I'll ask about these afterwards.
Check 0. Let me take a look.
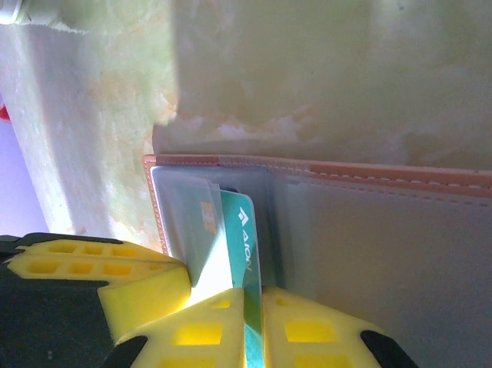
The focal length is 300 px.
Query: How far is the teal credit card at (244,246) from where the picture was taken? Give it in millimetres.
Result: About 88 millimetres
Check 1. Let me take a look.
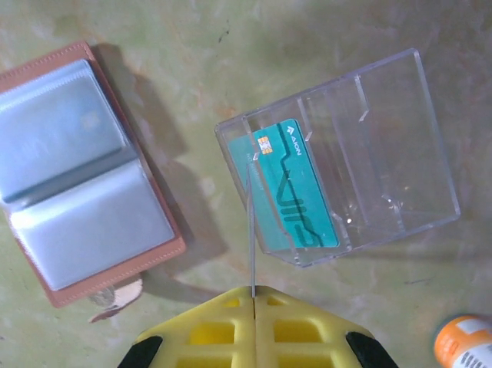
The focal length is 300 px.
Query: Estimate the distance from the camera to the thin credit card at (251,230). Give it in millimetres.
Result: About 230 millimetres
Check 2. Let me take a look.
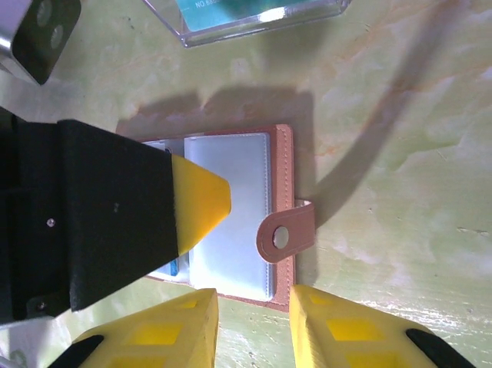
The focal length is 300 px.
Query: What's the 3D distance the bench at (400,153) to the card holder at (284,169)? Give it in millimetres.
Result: About 57 millimetres
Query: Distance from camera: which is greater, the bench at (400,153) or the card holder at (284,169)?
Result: The card holder
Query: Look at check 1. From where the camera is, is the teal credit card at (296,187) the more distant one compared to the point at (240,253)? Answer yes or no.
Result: No
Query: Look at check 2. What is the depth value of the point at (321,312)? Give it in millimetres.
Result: About 72 millimetres
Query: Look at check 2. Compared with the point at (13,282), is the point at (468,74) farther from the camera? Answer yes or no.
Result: Yes
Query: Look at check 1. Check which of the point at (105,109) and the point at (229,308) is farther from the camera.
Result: The point at (105,109)
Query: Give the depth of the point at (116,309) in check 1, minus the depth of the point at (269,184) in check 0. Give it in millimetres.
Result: 133 millimetres
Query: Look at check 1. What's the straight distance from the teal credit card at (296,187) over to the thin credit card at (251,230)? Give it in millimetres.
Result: About 59 millimetres
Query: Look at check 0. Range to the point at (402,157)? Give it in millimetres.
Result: About 66 millimetres
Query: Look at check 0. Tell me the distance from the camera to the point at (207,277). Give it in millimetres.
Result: About 114 millimetres
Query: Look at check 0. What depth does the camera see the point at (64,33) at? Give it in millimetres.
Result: About 192 millimetres
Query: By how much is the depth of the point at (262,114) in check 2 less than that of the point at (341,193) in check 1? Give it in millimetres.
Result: 59 millimetres
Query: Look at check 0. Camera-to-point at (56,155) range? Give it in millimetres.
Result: About 310 millimetres
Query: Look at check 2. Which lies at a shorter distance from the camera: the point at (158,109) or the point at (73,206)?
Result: The point at (73,206)
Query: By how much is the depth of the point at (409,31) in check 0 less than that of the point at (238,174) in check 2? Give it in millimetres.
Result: 112 millimetres
